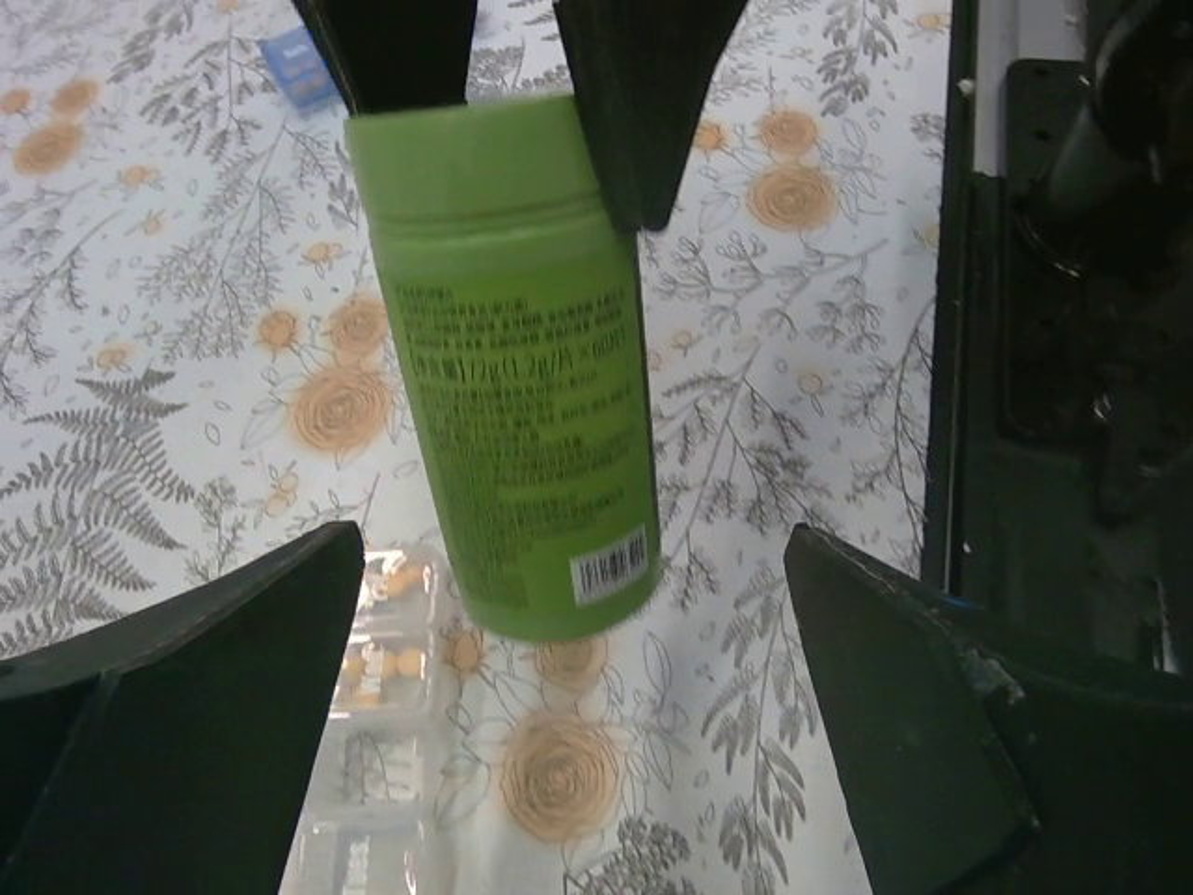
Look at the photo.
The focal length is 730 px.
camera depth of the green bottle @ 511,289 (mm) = 119
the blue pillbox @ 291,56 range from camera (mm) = 380
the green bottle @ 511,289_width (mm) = 45
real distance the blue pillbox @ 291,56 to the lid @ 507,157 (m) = 0.35
